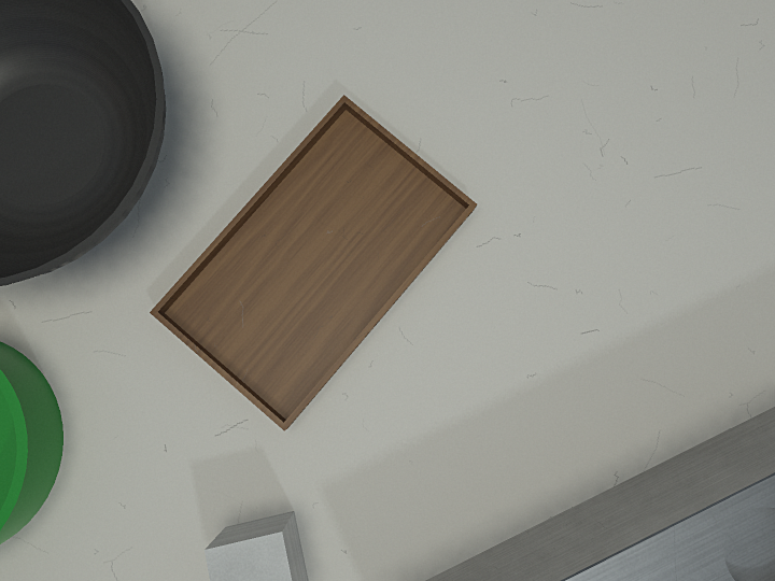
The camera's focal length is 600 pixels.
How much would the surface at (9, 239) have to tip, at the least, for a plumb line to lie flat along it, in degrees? 51
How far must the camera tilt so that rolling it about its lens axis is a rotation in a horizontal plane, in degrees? 6
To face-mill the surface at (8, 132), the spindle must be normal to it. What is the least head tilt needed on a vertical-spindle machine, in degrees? 0
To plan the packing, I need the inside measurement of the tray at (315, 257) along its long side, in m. 0.120
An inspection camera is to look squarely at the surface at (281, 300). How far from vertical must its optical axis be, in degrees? 0
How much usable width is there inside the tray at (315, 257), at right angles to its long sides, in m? 0.071
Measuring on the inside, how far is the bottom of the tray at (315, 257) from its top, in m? 0.008
